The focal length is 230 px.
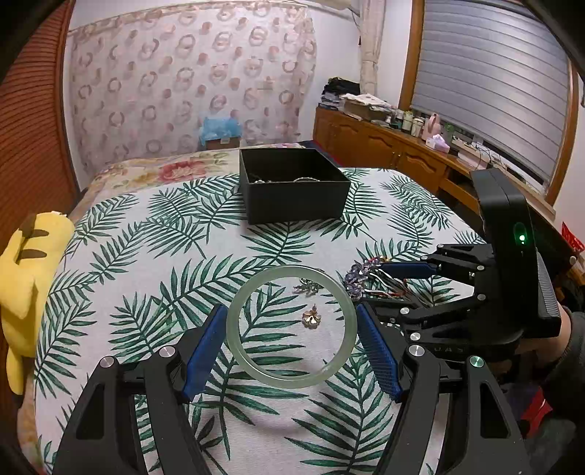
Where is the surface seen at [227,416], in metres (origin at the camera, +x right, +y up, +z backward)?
(-0.044, -0.113, -0.116)

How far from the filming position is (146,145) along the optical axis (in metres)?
1.54

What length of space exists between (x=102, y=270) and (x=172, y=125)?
1.95 m

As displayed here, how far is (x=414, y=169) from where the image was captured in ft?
4.11

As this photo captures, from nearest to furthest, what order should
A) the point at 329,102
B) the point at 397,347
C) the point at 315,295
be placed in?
the point at 397,347 < the point at 315,295 < the point at 329,102

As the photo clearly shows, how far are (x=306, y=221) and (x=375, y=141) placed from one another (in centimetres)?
155.7

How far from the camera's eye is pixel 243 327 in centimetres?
17.2

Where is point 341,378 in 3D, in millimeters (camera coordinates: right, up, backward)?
(37, -98, -146)

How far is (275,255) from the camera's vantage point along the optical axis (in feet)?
0.78

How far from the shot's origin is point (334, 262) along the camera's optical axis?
0.24 m

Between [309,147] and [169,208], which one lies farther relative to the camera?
[309,147]

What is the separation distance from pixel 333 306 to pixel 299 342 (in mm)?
48

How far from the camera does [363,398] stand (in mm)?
134

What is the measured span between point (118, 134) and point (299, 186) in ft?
6.84

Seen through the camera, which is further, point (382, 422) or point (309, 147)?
point (309, 147)

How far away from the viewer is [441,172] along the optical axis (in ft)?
3.53

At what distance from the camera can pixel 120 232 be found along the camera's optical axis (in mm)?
237

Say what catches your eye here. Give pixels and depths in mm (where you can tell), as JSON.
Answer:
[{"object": "wooden sideboard", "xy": [384, 152], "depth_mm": 1439}, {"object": "yellow plush toy", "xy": [25, 285]}, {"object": "pale green bangle", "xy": [292, 271]}, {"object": "open black box", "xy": [295, 197], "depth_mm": 259}]
